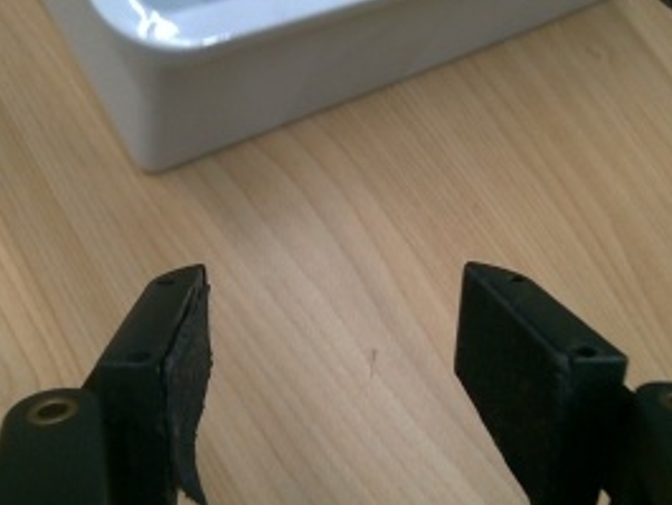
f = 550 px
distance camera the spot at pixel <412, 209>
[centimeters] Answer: Roughly 21.9 cm.
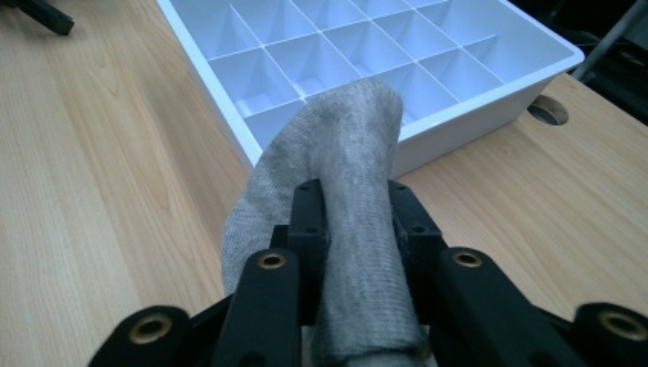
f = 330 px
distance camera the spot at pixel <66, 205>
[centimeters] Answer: Roughly 25.0 cm.
